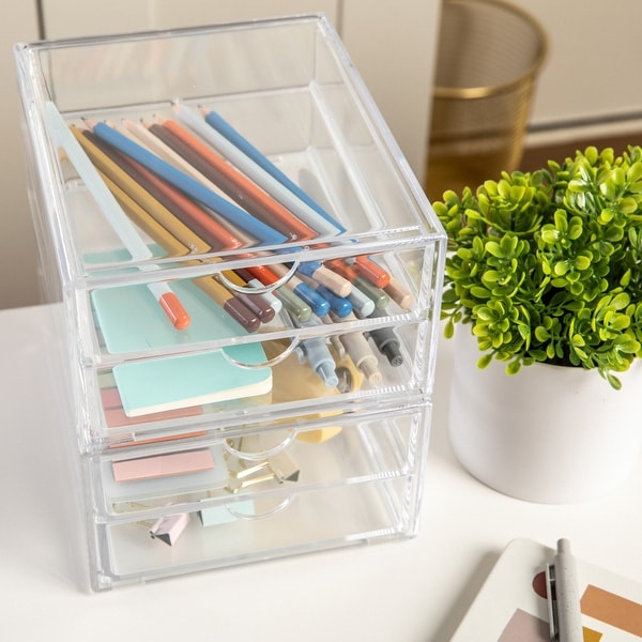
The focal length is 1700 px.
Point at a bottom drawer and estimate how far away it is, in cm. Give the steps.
Pixel: (276, 511)
Edges: (93, 566), (424, 463)
Size in pixels = √((424 - 93)² + (566 - 463)²) = 347 px
Real size ≈ 18.4 cm
Distance = focal length · real size / size in pixels = 1700 · 18.4 / 347 = 90.1 cm
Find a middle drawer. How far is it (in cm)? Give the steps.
Pixel: (255, 465)
Edges: (91, 491), (425, 437)
Size in pixels = √((425 - 91)² + (491 - 437)²) = 338 px
Real size ≈ 17.5 cm
Distance = focal length · real size / size in pixels = 1700 · 17.5 / 338 = 88.0 cm
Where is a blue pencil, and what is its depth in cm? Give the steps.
Pixel: (188, 186)
Edges: (88, 124), (283, 242)
Size in pixels = √((283 - 88)² + (242 - 124)²) = 228 px
Real size ≈ 11.5 cm
Distance = focal length · real size / size in pixels = 1700 · 11.5 / 228 = 85.7 cm
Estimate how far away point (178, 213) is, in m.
0.85
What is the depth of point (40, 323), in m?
1.02
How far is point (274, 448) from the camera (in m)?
0.88
